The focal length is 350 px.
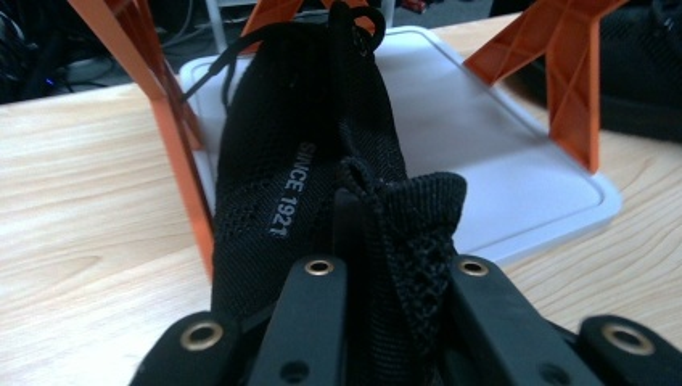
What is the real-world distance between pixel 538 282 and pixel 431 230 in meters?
0.141

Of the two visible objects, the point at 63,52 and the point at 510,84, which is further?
the point at 63,52

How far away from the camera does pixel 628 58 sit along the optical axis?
246 millimetres

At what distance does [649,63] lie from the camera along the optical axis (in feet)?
0.789

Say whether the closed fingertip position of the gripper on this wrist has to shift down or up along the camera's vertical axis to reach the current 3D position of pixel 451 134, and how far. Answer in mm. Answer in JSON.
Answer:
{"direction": "up", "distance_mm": 49}

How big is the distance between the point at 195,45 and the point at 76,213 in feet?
5.576

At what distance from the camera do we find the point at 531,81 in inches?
11.69

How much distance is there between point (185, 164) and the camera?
14.4 centimetres

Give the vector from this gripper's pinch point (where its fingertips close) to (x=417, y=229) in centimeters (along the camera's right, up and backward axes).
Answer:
(0.8, -0.2, 3.4)

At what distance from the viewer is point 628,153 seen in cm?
25.6

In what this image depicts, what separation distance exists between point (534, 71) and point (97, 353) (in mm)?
352

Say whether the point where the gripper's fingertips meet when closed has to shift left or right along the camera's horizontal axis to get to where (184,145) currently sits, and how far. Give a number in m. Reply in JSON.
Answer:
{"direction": "left", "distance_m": 0.076}

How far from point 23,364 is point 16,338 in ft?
0.047

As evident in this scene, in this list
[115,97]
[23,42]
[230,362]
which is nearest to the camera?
[230,362]

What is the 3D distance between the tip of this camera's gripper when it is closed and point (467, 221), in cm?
10.9

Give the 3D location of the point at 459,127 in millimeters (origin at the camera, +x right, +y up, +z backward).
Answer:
(86, 49, -255)

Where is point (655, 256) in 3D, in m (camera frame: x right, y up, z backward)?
(0.180, -0.035, -0.198)

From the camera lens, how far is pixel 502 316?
6.0cm

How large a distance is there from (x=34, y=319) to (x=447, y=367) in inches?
7.79

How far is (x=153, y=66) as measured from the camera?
12.3cm

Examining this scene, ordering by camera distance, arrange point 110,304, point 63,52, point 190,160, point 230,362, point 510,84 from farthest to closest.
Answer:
point 63,52
point 510,84
point 110,304
point 190,160
point 230,362

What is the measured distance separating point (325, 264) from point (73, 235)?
192 millimetres

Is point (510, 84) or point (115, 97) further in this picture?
point (510, 84)

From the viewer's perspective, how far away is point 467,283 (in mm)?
71

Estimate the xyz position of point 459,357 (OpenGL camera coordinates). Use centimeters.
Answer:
(2.3, -3.2, -6.7)

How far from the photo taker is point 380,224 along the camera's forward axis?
0.077 m

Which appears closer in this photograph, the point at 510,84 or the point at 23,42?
the point at 510,84
